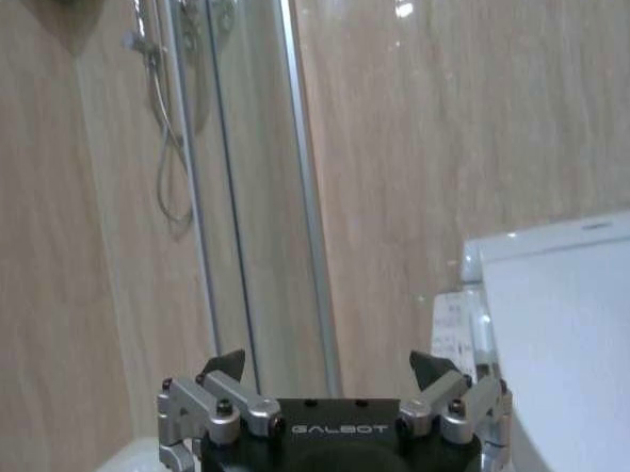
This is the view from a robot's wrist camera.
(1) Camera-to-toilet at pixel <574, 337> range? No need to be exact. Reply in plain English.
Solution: As far as I can tell, the toilet at pixel <574, 337> is 0.43 metres from the camera.
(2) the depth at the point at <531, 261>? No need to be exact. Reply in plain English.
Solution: From where the picture was taken, the point at <531, 261> is about 0.57 metres away.
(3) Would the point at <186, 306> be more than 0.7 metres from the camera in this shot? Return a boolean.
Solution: true
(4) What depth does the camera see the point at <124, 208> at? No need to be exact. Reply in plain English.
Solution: The point at <124, 208> sits 1.22 metres from the camera.
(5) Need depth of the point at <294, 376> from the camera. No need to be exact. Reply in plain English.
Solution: From the viewpoint of this photo, the point at <294, 376> is 1.06 metres away.
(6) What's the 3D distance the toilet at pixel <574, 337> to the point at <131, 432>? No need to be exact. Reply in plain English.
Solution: The distance of the toilet at pixel <574, 337> from the point at <131, 432> is about 1.42 metres.
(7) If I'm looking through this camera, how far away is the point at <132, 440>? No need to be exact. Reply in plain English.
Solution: In camera coordinates, the point at <132, 440> has a depth of 1.29 metres.
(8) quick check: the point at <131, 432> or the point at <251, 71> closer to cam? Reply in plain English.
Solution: Checking the point at <131, 432> against the point at <251, 71>, the one with less depth is the point at <251, 71>.
